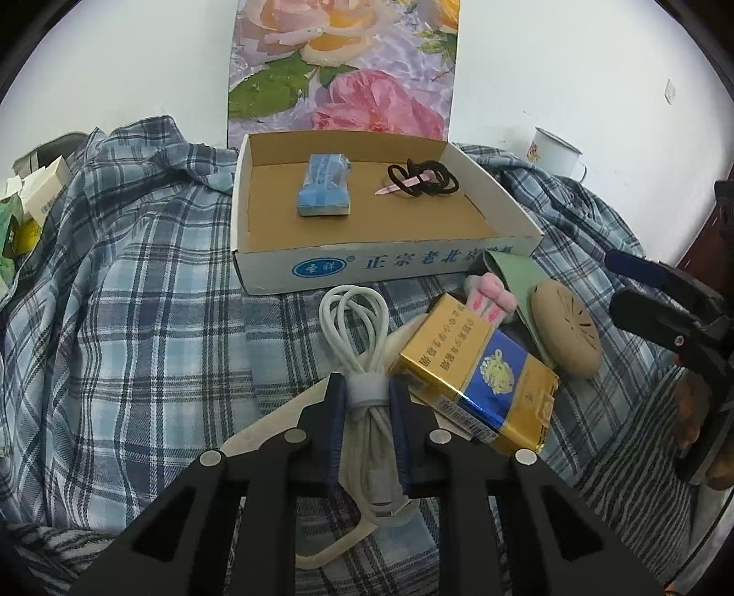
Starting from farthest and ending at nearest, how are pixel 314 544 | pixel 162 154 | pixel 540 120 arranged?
pixel 540 120 → pixel 162 154 → pixel 314 544

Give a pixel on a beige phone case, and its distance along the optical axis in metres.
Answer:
(275, 412), 0.120 metres

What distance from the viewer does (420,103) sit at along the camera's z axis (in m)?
0.299

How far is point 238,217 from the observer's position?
0.148m

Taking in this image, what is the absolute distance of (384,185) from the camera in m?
0.268

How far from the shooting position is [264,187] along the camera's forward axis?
235 mm

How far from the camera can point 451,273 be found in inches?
8.15

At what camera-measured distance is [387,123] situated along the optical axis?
31.0 centimetres

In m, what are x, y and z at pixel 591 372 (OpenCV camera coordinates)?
(0.153, 0.043, 0.144)

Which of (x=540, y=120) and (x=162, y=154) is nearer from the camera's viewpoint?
(x=162, y=154)

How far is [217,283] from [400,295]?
0.127m

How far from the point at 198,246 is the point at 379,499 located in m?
0.210

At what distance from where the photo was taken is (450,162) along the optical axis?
298 mm

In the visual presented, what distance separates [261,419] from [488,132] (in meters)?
0.599

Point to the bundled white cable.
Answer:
[362,348]

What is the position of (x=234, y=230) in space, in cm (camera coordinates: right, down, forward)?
(-7.3, -4.4, 14.1)

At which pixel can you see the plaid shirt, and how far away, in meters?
[137,321], 0.141 meters

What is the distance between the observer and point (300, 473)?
6.8 centimetres

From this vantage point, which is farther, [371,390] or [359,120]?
[359,120]

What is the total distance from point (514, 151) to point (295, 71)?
48.4 cm
